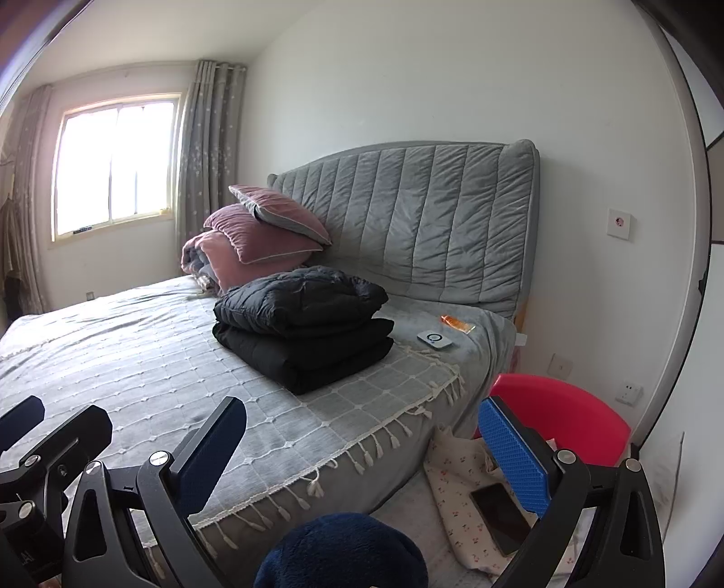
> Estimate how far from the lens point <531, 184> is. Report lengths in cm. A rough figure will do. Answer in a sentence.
From the lens, point <531, 184> is about 77 centimetres away.
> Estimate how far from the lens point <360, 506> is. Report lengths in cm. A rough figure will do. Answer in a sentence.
From the lens, point <360, 506> is about 40 centimetres away.
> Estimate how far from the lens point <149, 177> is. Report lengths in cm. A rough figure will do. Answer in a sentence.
From the lens, point <149, 177> is about 195 centimetres away.
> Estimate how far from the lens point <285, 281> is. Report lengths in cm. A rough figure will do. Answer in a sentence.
From the lens, point <285, 281> is about 61 centimetres away.
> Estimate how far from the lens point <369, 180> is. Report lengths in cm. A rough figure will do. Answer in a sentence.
From the lens, point <369, 180> is about 121 centimetres away.
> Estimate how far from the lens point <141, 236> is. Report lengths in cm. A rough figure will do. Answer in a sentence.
From the lens, point <141, 236> is about 201 centimetres away.
